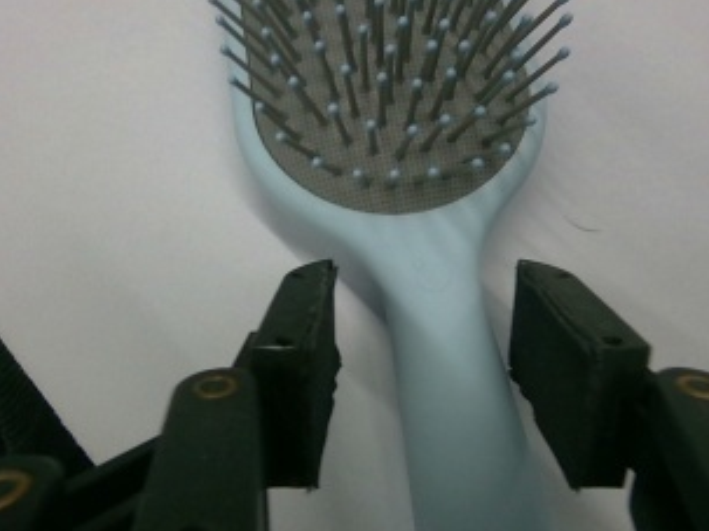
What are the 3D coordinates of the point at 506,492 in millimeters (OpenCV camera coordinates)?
(26, 39, 86)

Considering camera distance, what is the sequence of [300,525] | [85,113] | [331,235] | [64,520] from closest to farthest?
[64,520] → [331,235] → [300,525] → [85,113]

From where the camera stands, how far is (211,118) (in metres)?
0.148

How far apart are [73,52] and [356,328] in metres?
0.117

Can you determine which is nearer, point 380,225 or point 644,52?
point 380,225

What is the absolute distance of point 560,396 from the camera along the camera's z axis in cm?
7.8

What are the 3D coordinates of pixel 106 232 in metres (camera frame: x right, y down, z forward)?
(-0.067, -0.009, 0.142)

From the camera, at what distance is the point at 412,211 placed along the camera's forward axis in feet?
0.332

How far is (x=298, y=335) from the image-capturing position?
0.243 ft

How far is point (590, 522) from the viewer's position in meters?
0.130

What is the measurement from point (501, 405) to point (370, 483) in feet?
0.177

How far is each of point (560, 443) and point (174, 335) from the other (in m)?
0.098

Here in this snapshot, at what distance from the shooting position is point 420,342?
0.308ft

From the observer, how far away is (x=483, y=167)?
10.3cm

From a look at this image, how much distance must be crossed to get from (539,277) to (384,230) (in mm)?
31

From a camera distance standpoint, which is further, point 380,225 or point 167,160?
point 167,160

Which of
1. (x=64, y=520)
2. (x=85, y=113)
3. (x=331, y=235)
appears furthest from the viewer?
(x=85, y=113)

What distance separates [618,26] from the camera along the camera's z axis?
0.506 ft

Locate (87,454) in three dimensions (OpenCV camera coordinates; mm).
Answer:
(-66, 47, 129)

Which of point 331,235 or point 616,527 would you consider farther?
point 616,527

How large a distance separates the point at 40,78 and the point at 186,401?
0.435 ft

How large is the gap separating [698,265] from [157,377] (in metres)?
0.150

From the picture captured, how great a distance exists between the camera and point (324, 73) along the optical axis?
0.324ft
